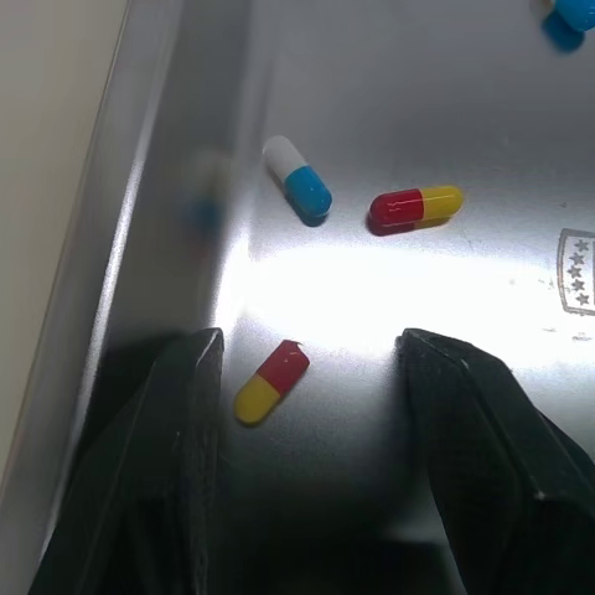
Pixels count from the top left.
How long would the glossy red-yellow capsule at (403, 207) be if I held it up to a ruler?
roughly 0.8 inches
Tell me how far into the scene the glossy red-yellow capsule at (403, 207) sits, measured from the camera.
roughly 4.1 inches
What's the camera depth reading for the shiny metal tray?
roughly 4.7 inches
